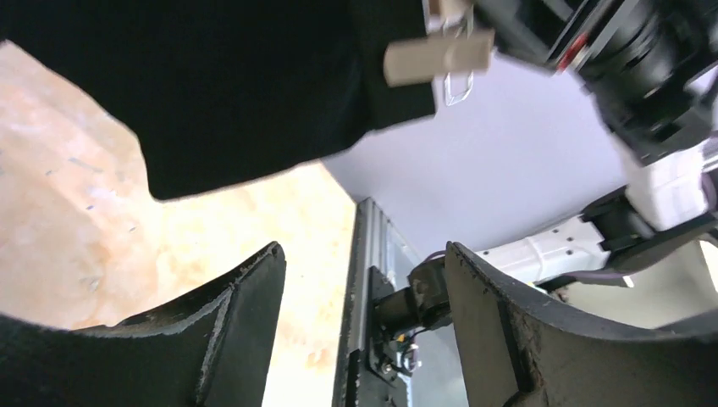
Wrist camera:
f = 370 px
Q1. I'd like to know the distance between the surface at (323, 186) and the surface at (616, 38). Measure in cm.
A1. 49.7 cm

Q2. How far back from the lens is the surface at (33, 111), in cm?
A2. 28.1 cm

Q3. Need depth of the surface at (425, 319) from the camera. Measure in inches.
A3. 20.0 in

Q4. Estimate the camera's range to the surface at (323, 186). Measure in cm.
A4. 65.8 cm

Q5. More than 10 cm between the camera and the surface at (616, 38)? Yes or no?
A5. Yes

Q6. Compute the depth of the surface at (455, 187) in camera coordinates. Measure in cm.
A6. 80.1 cm

